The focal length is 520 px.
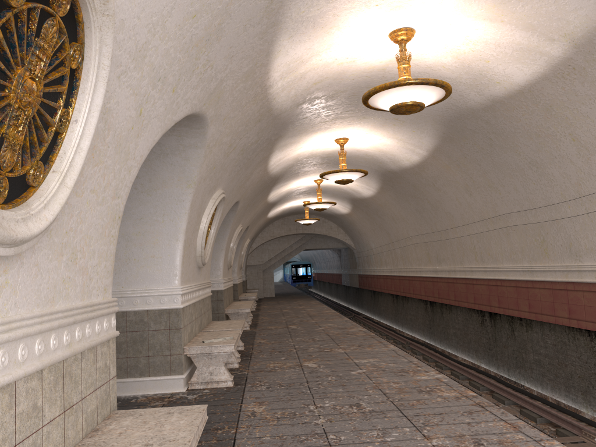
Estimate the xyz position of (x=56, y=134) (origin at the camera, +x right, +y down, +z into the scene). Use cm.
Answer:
(-114, -42, 244)

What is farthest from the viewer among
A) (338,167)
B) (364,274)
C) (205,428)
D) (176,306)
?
(364,274)

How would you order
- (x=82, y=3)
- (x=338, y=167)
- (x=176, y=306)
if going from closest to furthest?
(x=82, y=3), (x=176, y=306), (x=338, y=167)

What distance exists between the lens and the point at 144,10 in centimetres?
271

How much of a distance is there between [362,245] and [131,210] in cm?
1784

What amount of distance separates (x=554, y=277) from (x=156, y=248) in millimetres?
6105

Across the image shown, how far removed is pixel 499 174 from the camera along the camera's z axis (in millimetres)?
8832

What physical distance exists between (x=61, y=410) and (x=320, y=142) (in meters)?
8.71

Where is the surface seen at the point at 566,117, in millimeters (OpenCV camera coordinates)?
(3351, -1328, 6453)

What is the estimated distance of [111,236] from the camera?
11.1ft

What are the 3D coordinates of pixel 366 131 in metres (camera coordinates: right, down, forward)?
(1.36, -1.81, 10.17)

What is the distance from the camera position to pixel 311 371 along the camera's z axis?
6.90m

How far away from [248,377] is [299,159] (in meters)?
6.26

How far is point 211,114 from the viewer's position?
505 cm

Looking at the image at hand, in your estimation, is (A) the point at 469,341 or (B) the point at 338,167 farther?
(B) the point at 338,167

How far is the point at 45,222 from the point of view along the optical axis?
7.05ft

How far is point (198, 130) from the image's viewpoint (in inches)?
207

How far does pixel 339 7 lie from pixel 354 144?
20.5 ft

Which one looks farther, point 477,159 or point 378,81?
point 477,159

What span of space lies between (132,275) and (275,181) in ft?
24.0

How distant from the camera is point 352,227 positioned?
22.6 metres

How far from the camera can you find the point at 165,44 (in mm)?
3179

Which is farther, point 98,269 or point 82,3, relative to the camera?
point 98,269
